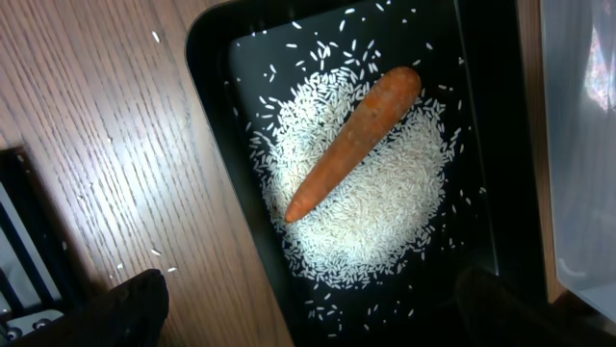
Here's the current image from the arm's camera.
Seen from the wrist camera, the black tray seen at x=482, y=145 is offset from the fingertips by 130 millimetres to the right.
The remaining forward travel before the fingers are even with the black tray seen at x=482, y=145 is 150 millimetres.
